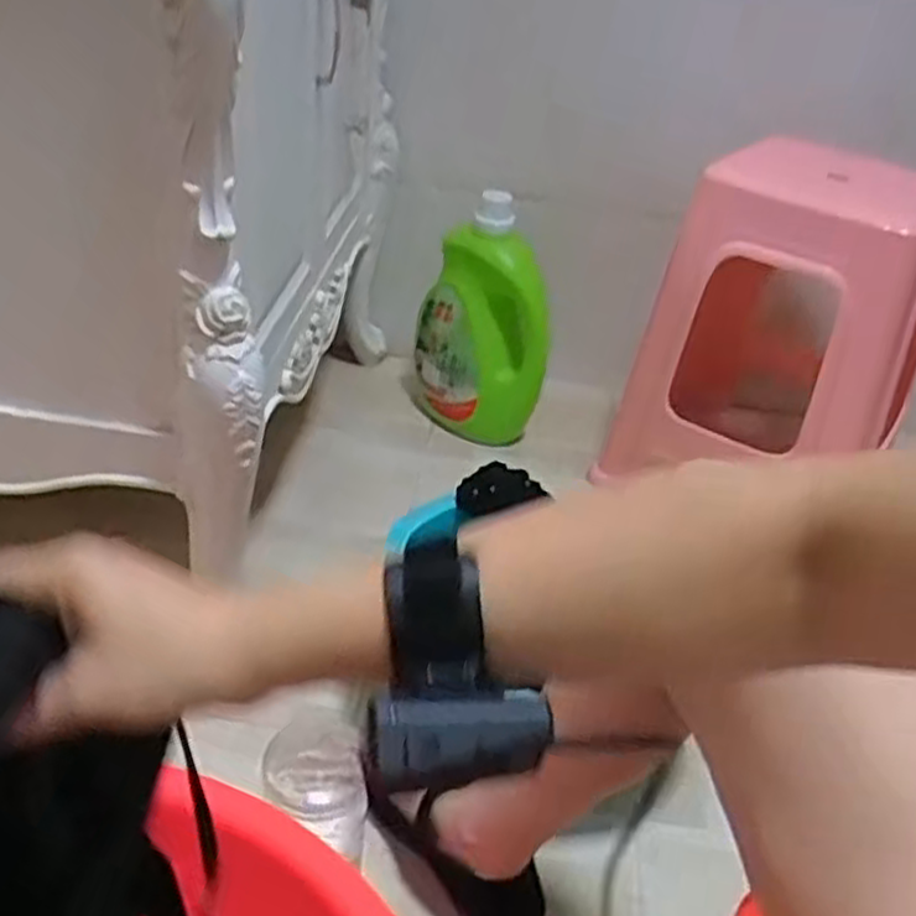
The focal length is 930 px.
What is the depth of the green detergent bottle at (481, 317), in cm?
145.0
